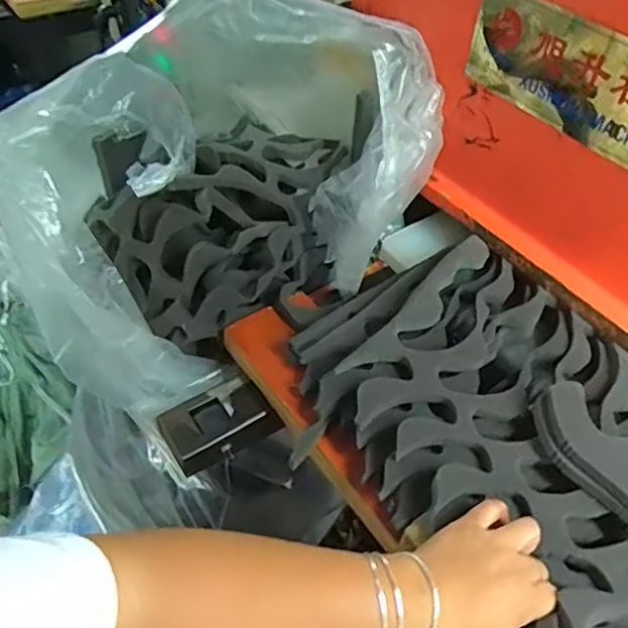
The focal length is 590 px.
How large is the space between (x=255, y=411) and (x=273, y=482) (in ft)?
0.703

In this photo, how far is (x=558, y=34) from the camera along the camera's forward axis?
0.535 metres

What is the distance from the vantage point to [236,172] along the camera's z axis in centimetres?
67.7

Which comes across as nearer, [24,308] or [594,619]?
[594,619]

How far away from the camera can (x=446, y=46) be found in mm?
850

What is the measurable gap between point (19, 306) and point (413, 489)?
0.915m

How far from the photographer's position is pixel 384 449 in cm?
54.3

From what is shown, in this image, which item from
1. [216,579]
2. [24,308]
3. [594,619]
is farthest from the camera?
[24,308]

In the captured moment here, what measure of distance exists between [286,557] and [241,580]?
32 millimetres

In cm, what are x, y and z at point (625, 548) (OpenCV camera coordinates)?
(25.6, 19.3, 47.5)

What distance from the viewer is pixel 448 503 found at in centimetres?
48.9

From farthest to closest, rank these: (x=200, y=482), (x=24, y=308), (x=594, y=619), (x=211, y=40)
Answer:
1. (x=24, y=308)
2. (x=200, y=482)
3. (x=211, y=40)
4. (x=594, y=619)

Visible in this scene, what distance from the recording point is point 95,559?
0.332 metres

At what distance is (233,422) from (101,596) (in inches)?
12.73

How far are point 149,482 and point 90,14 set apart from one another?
0.958 metres

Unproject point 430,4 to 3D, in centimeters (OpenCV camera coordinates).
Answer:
(16.5, -43.6, 80.9)

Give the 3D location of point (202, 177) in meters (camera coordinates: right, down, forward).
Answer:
(-0.127, -0.155, 0.667)

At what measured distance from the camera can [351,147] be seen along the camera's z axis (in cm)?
77.4

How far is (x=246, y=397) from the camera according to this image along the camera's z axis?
662mm

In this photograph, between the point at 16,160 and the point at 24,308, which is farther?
the point at 24,308

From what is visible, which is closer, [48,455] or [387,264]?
[387,264]

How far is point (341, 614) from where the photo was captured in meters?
0.380

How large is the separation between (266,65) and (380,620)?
2.150 ft
